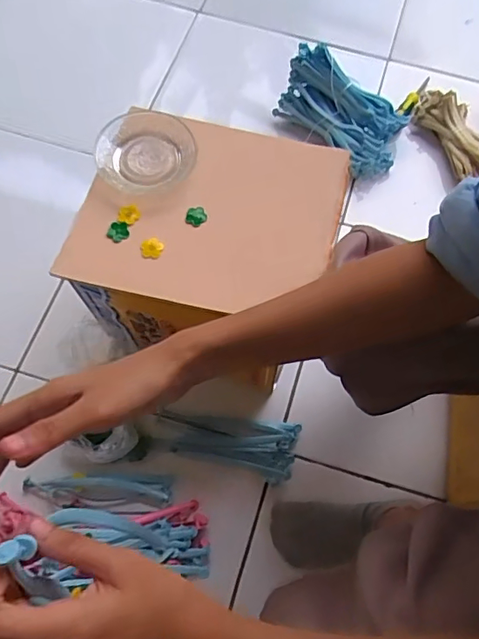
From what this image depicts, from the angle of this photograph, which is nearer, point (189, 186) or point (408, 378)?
point (408, 378)

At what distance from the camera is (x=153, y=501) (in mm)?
686

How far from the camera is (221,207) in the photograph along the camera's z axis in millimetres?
567

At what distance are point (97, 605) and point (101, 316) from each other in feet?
1.484

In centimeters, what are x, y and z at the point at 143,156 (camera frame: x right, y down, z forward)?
(-10.7, -18.3, 58.3)

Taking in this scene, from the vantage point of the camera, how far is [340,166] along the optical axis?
22.65 inches

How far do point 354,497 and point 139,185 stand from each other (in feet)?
1.599

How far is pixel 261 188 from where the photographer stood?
1.836 ft

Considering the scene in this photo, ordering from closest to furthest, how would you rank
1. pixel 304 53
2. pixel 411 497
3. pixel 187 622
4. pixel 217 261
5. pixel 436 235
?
pixel 187 622
pixel 436 235
pixel 217 261
pixel 411 497
pixel 304 53

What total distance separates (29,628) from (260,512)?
49.5 cm

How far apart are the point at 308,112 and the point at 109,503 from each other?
686mm

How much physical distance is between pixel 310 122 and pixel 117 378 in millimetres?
691

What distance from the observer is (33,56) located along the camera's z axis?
1.418 m

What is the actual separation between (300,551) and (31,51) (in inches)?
55.23

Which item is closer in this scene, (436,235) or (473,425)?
(436,235)

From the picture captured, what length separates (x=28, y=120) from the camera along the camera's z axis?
5.603ft

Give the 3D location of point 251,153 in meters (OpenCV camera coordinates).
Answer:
(0.014, -0.189, 0.582)

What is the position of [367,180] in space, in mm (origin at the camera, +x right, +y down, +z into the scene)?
(218, -237, 855)

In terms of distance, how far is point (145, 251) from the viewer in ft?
1.805

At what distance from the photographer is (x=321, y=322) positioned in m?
0.347

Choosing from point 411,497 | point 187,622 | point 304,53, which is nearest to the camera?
point 187,622

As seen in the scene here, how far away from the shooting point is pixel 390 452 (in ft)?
2.314
